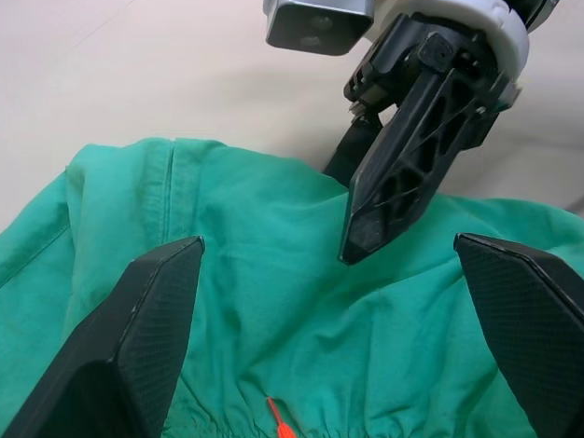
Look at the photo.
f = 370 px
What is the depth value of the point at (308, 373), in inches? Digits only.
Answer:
5.7
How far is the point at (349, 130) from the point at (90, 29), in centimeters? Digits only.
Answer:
24.2
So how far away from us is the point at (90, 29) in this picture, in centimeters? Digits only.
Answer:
29.2
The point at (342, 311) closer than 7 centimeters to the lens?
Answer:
nope
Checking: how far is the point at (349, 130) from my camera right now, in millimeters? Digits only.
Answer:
194
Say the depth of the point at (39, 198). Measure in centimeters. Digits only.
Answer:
18.5
